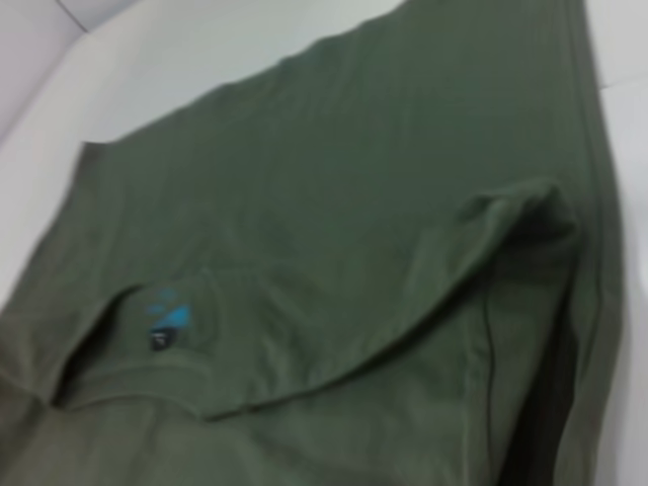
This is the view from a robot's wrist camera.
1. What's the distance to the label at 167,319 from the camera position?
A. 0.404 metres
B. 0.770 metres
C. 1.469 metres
A.
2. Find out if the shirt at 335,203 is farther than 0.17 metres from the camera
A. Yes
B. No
A.
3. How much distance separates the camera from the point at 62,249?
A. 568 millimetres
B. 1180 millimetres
A.
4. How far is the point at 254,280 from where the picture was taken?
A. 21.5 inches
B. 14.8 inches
B.
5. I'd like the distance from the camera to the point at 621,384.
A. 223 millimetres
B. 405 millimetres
A.
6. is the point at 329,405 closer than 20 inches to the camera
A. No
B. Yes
B.
